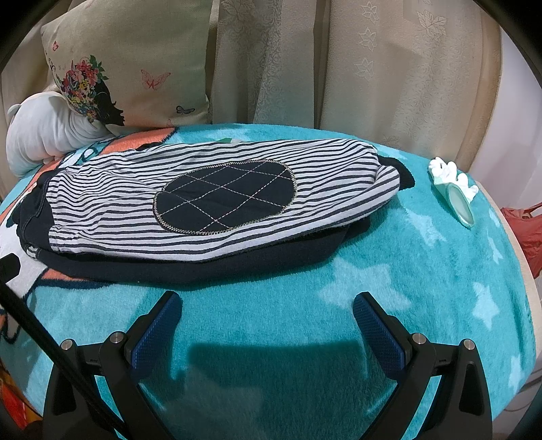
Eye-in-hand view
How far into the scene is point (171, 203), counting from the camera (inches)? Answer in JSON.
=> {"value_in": 5.7}
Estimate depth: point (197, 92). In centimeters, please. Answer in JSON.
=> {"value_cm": 24.4}
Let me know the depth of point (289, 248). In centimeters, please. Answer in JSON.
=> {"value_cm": 12.2}
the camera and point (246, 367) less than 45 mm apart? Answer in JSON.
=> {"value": false}
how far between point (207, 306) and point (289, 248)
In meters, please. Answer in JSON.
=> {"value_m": 0.058}
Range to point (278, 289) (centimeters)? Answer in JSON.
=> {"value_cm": 12.0}
